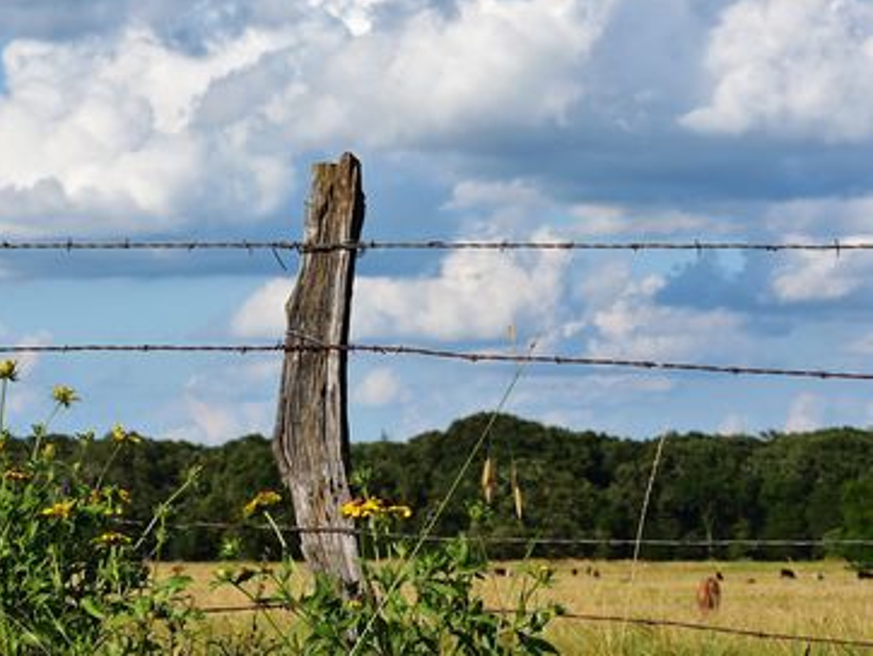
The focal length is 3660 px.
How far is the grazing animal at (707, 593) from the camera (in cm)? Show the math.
Opposite edges: (709, 575), (708, 612)
Physical size: about 28.6 cm
Size in the image = sqrt((709 - 708)^2 + (612 - 575)^2) = 37 px
Distance = focal length * physical size / size in the image = 3660 * 28.6 / 37 = 2829.1 cm
